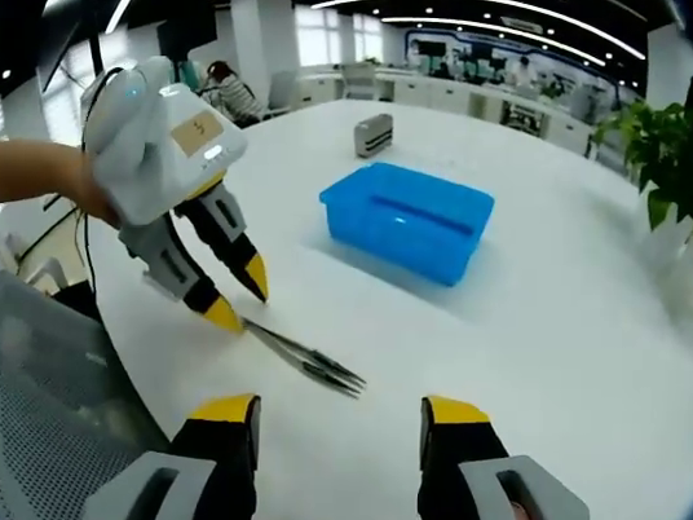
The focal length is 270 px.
what depth is the spot at pixel (420,135) at
(in mm) Reply in plain English.
Close to 632 mm.
Checking: how far is the spot at pixel (312,338) from my camera right now, in mm? Reply in plain English.
It's about 219 mm away.
So how far is the spot at pixel (420,135) from the spot at pixel (415,480), in mm? Reply in plain English.
Roughly 696 mm.
How far does the camera sit from the spot at pixel (486,324), in mm? Reply in plain English.
That's 218 mm.
Need depth of the spot at pixel (285,215) from the camera. (in mm) Reply in plain English.
It's 360 mm away.
Say the depth of the spot at pixel (329,67). (in mm) Reply in plain English.
Its depth is about 4755 mm.
Checking: how far is the spot at pixel (415,480) from my camera right now, in mm? Reply in plain English.
130 mm, roughly.
